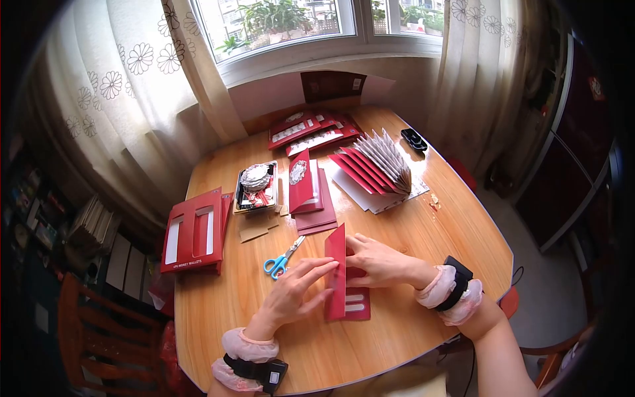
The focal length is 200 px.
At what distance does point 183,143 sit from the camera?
678 millimetres

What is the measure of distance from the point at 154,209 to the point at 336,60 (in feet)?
3.732

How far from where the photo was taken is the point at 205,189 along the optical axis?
0.615 metres

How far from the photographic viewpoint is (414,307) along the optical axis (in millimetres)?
304

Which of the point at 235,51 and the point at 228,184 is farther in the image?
the point at 235,51

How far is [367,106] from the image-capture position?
80.6cm

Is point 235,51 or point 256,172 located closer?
point 256,172

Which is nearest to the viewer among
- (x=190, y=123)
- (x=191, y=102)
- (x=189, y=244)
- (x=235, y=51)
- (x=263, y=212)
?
(x=189, y=244)

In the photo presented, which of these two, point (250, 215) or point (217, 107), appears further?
point (217, 107)

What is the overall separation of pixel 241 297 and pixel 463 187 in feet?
2.076

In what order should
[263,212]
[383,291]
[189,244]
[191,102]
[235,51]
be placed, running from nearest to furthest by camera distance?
1. [383,291]
2. [189,244]
3. [263,212]
4. [191,102]
5. [235,51]

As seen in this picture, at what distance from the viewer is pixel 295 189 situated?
1.810 ft

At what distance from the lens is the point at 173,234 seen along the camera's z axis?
451mm

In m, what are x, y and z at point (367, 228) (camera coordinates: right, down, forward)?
(0.122, 0.068, 0.443)

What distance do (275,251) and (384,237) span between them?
0.245 meters

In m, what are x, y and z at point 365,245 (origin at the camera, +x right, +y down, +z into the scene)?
(0.096, 0.087, 0.360)

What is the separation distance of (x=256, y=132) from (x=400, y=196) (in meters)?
0.608

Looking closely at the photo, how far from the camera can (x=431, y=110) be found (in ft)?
2.786

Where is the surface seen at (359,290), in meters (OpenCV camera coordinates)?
(0.088, 0.176, 0.353)

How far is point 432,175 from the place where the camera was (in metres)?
0.514

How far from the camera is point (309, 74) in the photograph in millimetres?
638

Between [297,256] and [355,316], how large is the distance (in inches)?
6.91

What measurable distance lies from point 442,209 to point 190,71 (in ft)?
2.698
